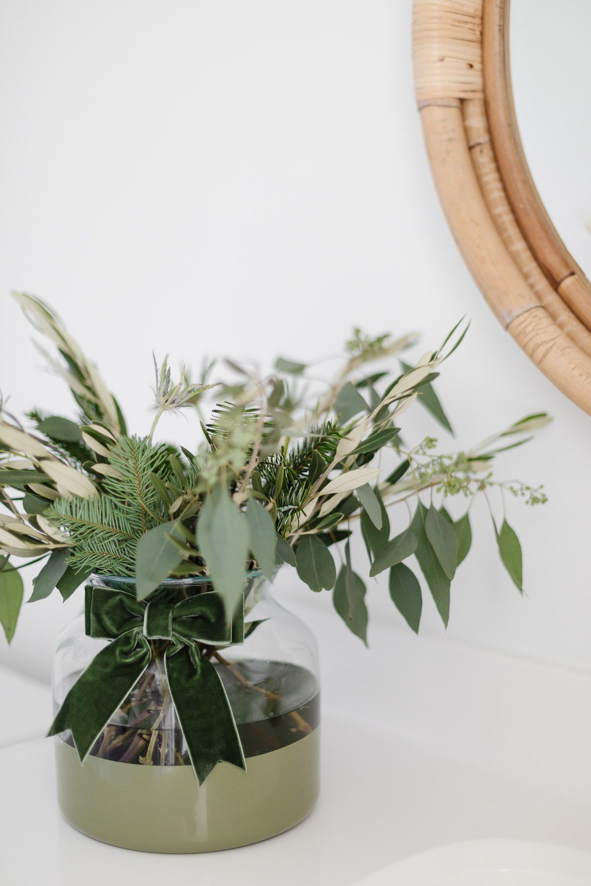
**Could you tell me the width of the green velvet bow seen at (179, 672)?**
around 15cm

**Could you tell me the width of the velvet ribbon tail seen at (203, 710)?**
around 4cm

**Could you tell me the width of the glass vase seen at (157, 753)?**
around 22cm

